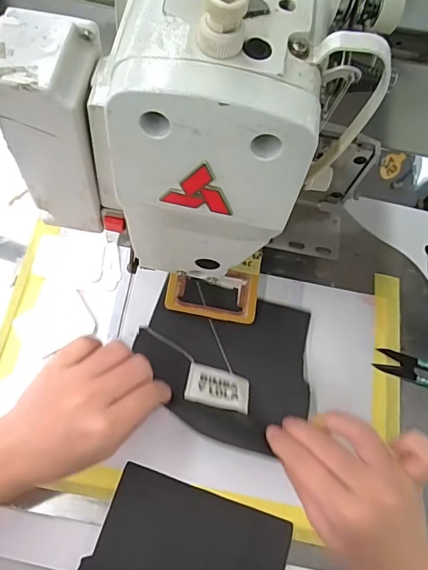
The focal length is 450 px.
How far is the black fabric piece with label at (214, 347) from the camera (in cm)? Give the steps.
Edges: (133, 350), (305, 350)
Actual span ~ 14.4 cm
Span in the image = 305 - 133 = 172 px
Depth = focal length * actual span / span in the image = 450 * 14.4 / 172 = 37.7 cm
